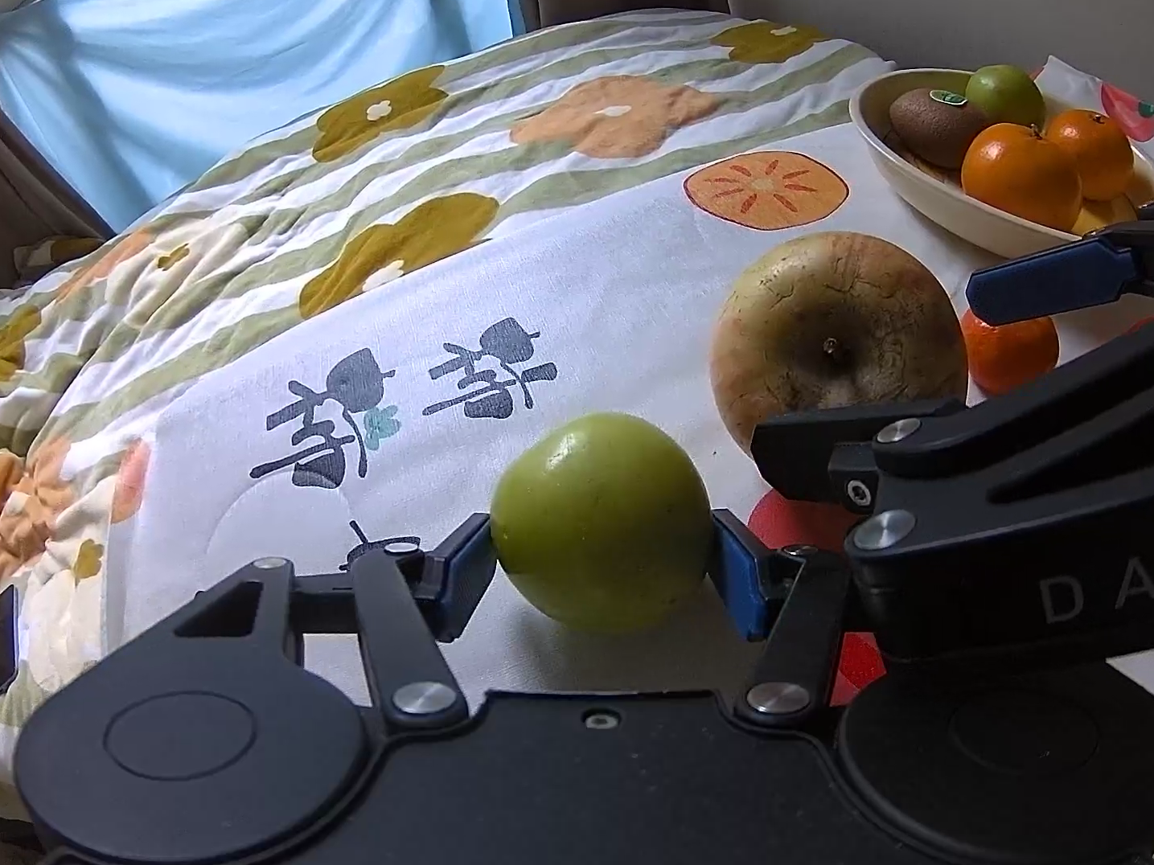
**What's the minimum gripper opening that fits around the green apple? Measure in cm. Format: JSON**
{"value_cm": 5.0}

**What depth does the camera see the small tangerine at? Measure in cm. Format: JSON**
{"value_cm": 16.8}

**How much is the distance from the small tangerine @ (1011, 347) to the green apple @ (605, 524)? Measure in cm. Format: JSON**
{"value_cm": 15.1}

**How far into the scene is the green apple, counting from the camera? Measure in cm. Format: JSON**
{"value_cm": 12.3}

